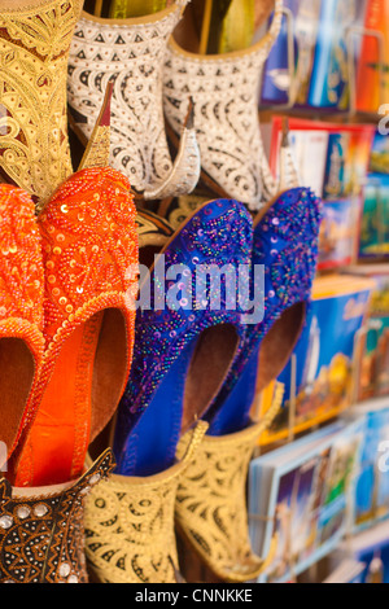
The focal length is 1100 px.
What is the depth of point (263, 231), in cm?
93.0
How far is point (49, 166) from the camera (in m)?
0.766
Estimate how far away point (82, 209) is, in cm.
73.4
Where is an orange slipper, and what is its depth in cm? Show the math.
Position in the image: (82, 321)
Edges: (61, 482), (103, 169)
Span in the image = sqrt((103 - 61)^2 + (482 - 169)^2) = 316 px
Physical span ≈ 22.0 cm
Distance from the camera = focal length * physical span / span in the image = 1100 * 22.0 / 316 = 76.6 cm
